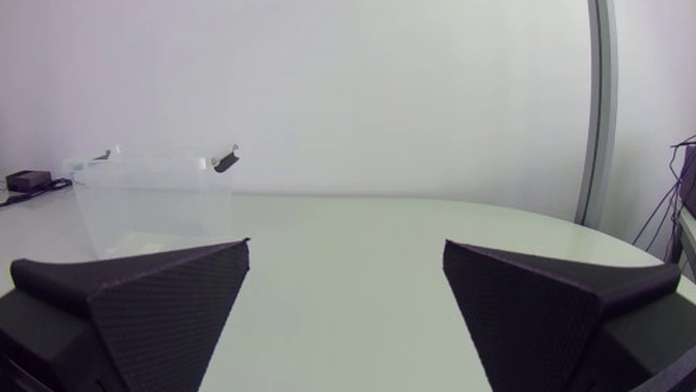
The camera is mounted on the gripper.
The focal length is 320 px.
Report the point-to-point distance between the point at (573, 377) and the point at (402, 283).
1. 7.1 inches 2. 10.6 inches 3. 15.8 inches
Answer: 3
I need the actual distance from the point at (390, 55) to the point at (193, 312), not the on-screen one.
1. 29.8 inches 2. 18.9 inches 3. 12.0 inches
Answer: 1
Q: distance between the point at (570, 172) and the point at (198, 234)?
1. 38.2 inches 2. 19.3 inches 3. 75.4 inches
Answer: 1
Of the point at (570, 172) and the point at (193, 312), which sits deeper in the scene?
1. the point at (193, 312) 2. the point at (570, 172)
Answer: 2
Which is farther away in this picture, the point at (359, 254) or the point at (573, 377)?
1. the point at (573, 377) 2. the point at (359, 254)
Answer: 2
